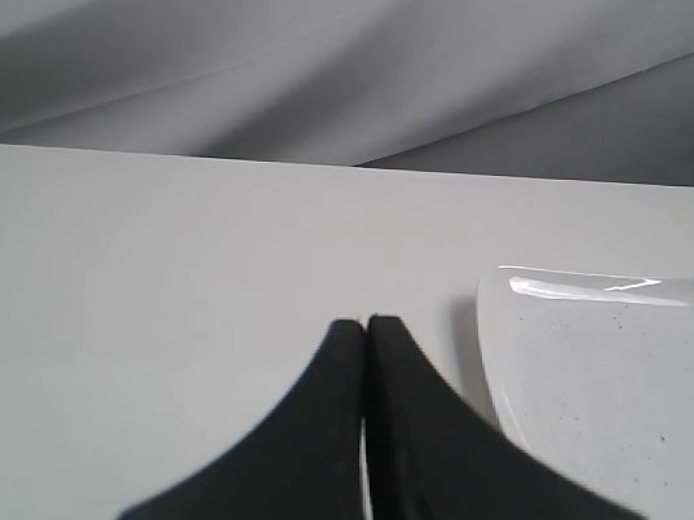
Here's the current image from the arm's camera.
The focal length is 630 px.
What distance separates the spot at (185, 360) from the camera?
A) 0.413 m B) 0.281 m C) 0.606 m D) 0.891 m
A
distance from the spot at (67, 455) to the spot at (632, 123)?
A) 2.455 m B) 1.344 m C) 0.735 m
C
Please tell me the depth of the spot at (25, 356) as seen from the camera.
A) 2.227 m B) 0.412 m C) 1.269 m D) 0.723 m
B
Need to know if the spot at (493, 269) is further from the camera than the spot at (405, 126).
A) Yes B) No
B
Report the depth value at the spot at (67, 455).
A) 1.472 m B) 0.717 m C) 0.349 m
C
